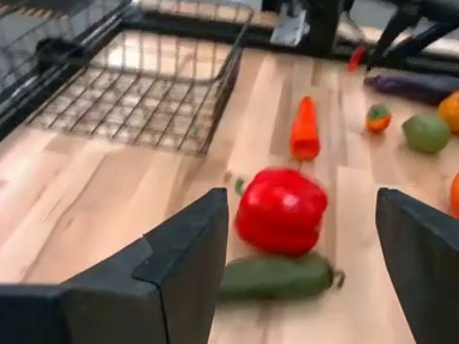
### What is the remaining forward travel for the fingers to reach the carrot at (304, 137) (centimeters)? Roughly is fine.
34

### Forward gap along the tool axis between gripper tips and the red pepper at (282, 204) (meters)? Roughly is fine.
0.20

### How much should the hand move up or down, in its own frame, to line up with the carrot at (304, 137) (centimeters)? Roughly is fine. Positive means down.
11

